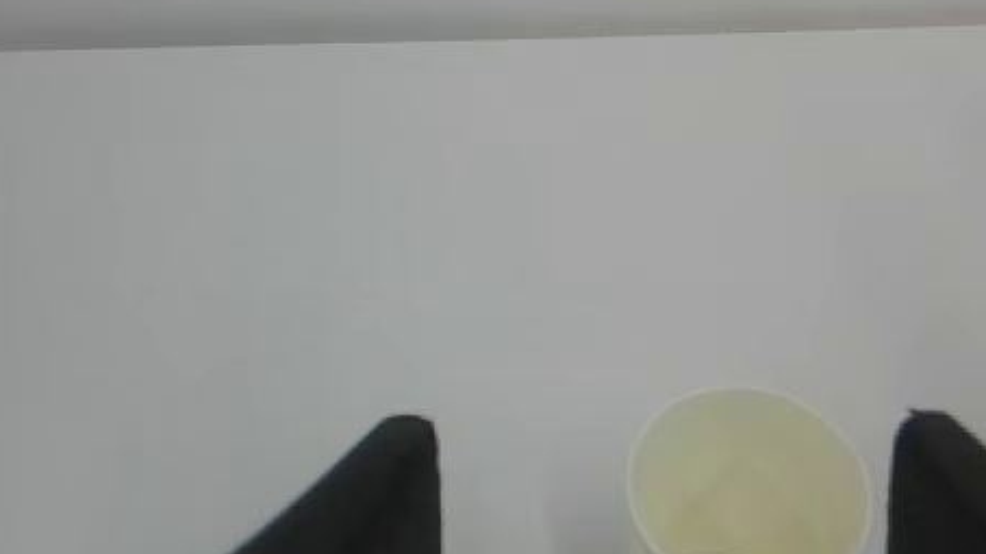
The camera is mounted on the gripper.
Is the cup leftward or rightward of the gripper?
Right.

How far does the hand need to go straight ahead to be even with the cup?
201 mm.

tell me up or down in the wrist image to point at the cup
Down.

